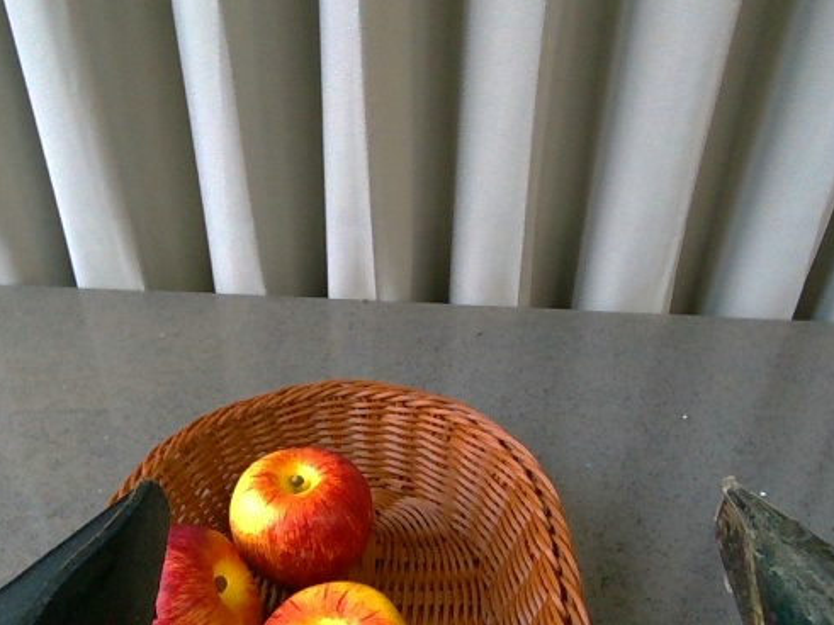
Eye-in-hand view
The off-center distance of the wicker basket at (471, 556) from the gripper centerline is 1.8 in right.
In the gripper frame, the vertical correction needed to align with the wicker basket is 8.6 in down.
